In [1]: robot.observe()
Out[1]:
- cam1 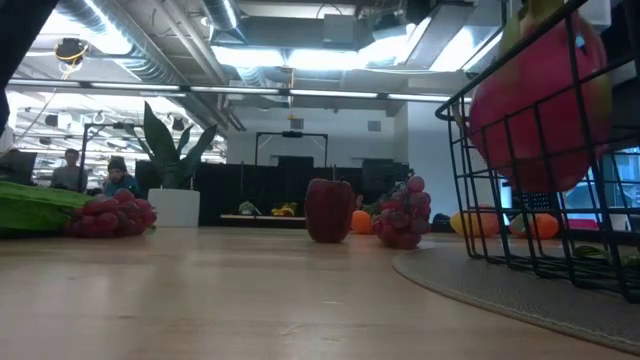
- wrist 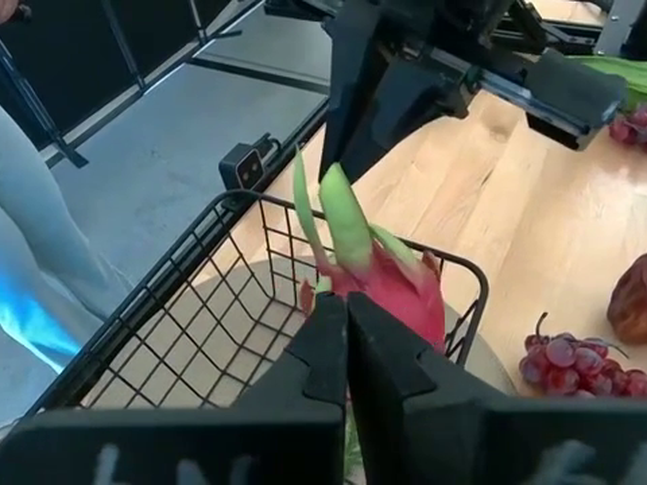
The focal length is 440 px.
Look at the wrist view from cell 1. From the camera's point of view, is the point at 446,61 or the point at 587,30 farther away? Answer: The point at 587,30
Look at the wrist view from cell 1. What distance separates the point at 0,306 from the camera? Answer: 80.9 cm
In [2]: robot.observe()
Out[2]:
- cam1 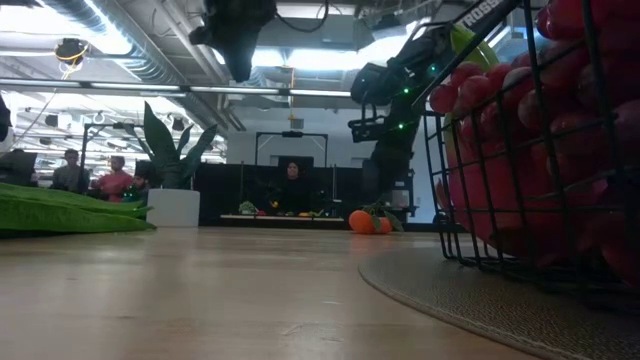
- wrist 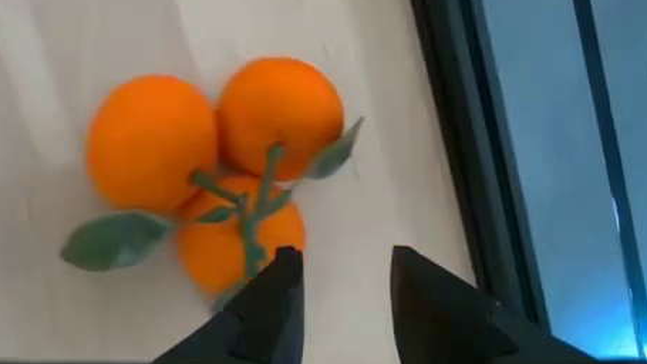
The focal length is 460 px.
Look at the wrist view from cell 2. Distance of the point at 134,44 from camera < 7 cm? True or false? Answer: False
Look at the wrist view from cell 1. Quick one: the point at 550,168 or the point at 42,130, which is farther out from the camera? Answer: The point at 42,130
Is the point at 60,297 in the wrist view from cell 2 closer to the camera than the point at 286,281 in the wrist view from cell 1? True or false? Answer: True
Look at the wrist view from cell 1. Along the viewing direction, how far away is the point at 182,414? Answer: 3.4 cm
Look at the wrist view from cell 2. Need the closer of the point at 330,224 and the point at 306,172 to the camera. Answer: The point at 306,172
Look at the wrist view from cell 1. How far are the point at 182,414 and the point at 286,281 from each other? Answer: 41.7 cm
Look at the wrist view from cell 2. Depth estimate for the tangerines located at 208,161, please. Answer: 14.7 cm
